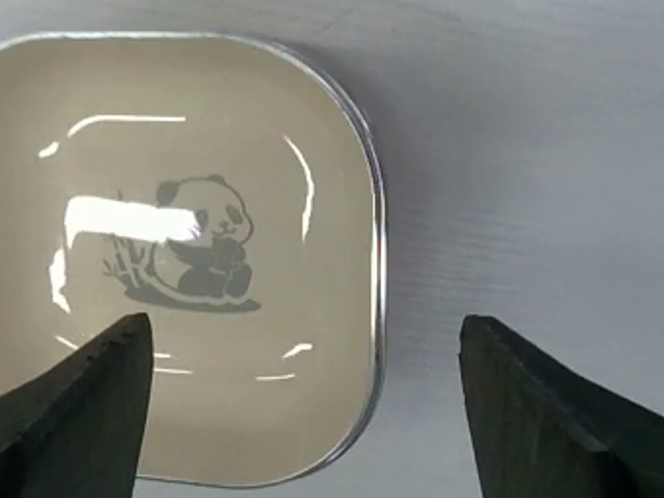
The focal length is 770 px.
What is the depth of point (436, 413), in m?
0.295
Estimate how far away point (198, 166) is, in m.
0.284
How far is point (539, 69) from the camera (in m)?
0.260
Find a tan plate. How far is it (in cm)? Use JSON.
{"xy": [188, 178], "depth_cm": 28.6}
